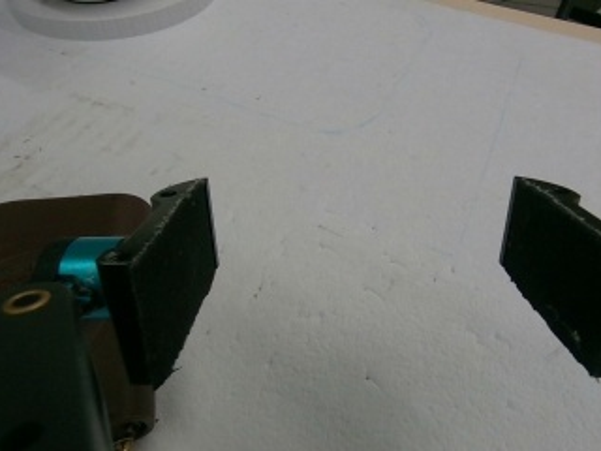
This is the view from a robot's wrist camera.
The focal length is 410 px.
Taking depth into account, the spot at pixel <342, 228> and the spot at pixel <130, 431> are 11.8 cm apart.
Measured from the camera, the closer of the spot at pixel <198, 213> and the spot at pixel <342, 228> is the spot at pixel <198, 213>.
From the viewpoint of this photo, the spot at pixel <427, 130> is 24.2 cm away.
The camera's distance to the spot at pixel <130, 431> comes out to 13.7 cm.
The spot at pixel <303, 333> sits 16.6 cm from the camera.
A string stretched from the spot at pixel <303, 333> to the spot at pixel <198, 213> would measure 8.3 cm.
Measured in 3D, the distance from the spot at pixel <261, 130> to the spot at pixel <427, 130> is 9.9 cm.
